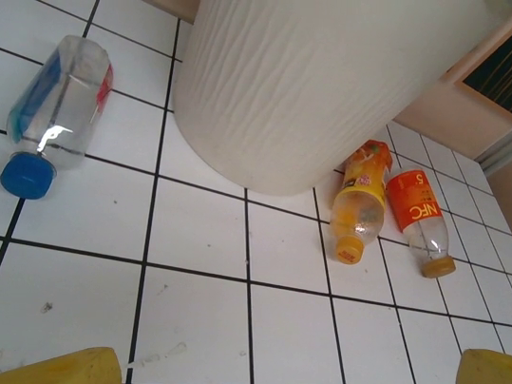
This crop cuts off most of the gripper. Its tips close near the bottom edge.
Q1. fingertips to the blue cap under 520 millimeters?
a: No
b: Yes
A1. b

